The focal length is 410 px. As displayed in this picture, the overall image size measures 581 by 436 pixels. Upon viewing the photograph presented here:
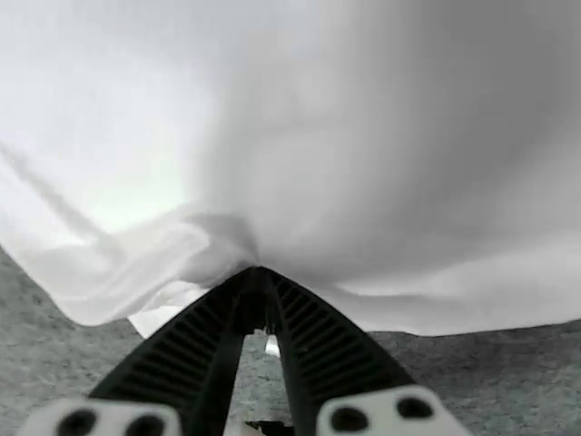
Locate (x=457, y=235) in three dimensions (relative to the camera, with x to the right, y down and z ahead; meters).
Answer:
(0.054, 0.007, 0.124)

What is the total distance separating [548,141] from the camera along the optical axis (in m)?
0.104

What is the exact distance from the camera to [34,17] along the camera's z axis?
0.271 feet

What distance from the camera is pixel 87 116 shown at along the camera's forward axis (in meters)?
0.098

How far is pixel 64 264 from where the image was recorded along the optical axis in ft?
0.405

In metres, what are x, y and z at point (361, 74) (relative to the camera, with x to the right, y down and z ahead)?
(0.019, -0.032, 0.095)

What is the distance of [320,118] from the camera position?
0.100 m

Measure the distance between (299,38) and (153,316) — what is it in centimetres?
9.9

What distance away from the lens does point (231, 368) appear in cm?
10.4

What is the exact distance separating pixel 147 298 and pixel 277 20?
88 mm

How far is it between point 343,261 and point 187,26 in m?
0.079

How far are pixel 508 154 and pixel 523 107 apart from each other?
0.49 inches

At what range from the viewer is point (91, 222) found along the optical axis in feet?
0.385

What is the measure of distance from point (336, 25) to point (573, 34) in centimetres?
5.0

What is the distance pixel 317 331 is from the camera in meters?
0.100

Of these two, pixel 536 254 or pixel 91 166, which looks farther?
pixel 536 254

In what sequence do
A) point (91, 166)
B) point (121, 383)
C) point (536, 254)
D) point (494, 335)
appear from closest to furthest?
point (121, 383) → point (91, 166) → point (536, 254) → point (494, 335)

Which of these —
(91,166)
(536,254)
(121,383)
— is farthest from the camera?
(536,254)

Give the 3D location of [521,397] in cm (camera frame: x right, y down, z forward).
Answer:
(11.8, 9.0, 20.0)

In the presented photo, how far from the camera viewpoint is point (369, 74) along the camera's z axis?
0.095 m

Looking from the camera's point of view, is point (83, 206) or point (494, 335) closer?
point (83, 206)

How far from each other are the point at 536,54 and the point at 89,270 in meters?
0.130

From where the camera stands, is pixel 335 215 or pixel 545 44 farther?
pixel 335 215
